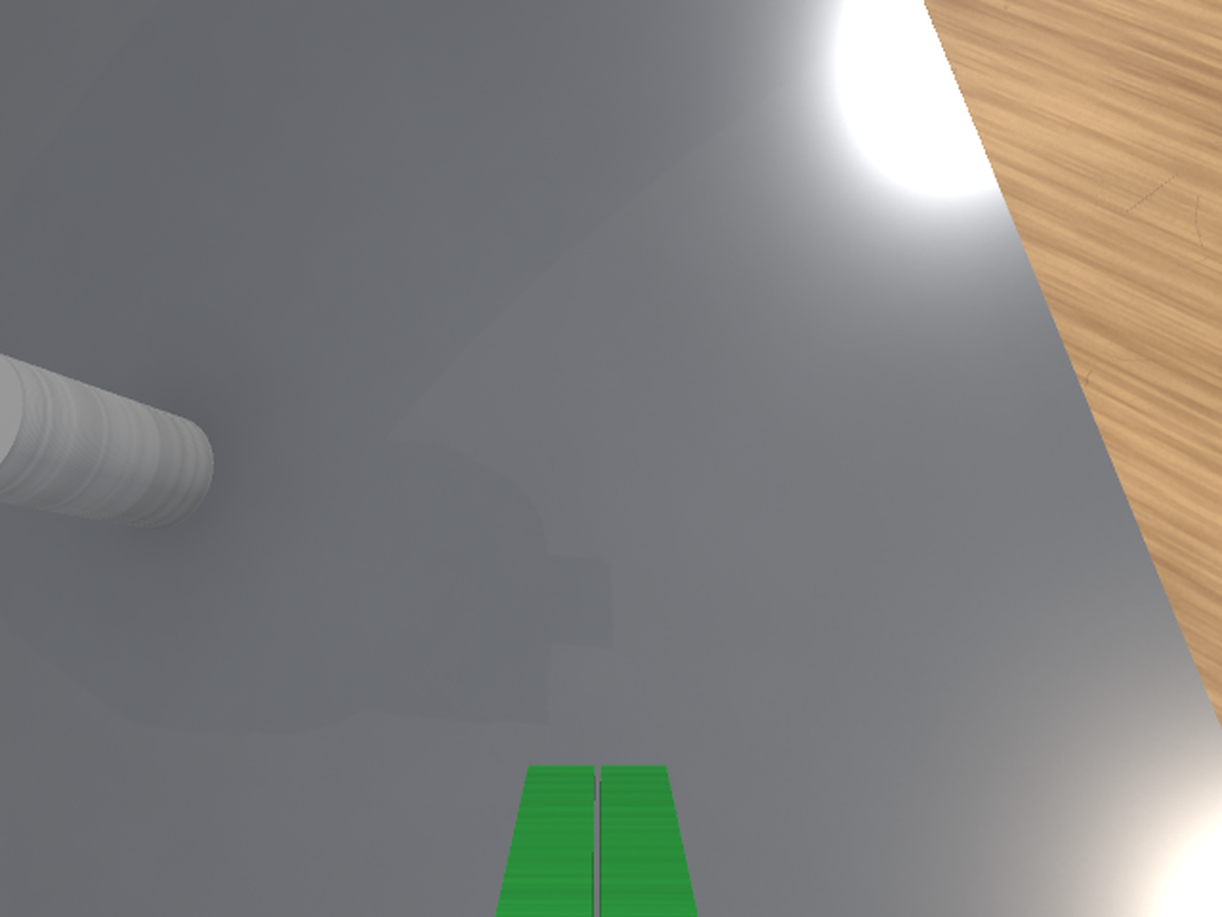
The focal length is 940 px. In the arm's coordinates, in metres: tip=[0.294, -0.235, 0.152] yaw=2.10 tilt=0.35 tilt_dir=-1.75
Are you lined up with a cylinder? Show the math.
Cylinder: at (96, 451)
Going straight down, the gripper lands at: (684, 783)
Error right in the image ≈ -0.121 m
Error up in the image ≈ 0.068 m
Image right, in the arm's axes = (cos(yaw), sin(yaw)) = (cos(2.10), sin(2.10)) = (-0.505, 0.863)
Image up, in the arm's axes = (-sin(yaw), cos(yaw)) = (-0.863, -0.505)
Move = error right · image right + error up · image up = -0.121 · (-0.505, 0.863) + 0.068 · (-0.863, -0.505) = (0.002, -0.139) m
Target = tip + move = (0.294, -0.235) + (0.002, -0.139) = (0.296, -0.374) m
Length of the move = √(0.002² + (-0.139)²) = 0.139 m
Lined up (within 0.02 m)? 0.139 ≥ 0.02, so no
